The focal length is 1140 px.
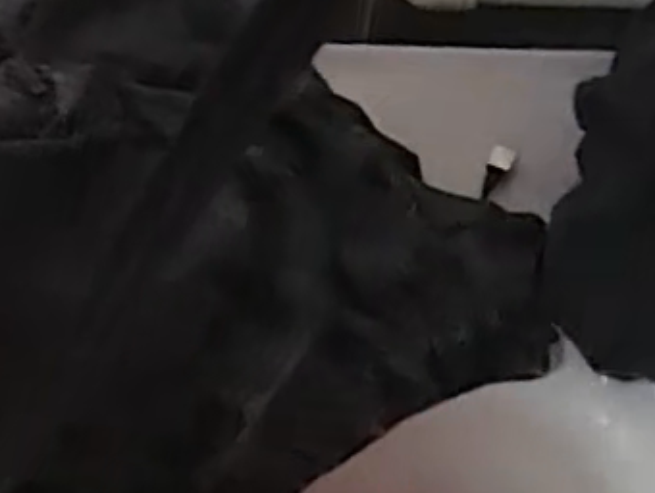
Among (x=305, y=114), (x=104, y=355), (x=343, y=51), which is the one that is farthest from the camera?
(x=343, y=51)

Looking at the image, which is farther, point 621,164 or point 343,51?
point 343,51

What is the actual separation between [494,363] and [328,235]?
0.091 metres

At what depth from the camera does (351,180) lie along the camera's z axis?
1.696ft

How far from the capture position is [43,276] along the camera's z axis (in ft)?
1.498

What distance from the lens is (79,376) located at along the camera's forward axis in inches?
18.37

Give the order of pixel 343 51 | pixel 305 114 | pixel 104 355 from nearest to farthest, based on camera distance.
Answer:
pixel 104 355 < pixel 305 114 < pixel 343 51

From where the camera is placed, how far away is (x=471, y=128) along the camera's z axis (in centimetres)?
56.2

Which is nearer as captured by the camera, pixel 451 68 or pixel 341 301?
pixel 341 301

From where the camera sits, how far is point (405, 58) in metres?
0.593

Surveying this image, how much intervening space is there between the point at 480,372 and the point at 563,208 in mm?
79

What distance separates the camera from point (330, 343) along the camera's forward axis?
1.601ft

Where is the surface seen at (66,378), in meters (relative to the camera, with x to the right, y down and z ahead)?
(-0.107, 0.054, 0.466)

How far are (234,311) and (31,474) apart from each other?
107 millimetres

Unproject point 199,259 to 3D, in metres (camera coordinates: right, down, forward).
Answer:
(-0.053, 0.005, 0.475)

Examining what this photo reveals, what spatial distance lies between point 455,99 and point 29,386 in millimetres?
251

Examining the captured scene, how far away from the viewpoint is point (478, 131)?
562mm

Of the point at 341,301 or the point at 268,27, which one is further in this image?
the point at 268,27

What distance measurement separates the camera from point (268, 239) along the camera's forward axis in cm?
48.7

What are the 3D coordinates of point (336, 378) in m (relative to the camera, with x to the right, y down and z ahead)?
(0.004, 0.056, 0.487)

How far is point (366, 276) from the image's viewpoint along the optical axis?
1.633 feet

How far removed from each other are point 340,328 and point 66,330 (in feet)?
0.376

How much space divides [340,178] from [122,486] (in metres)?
0.163
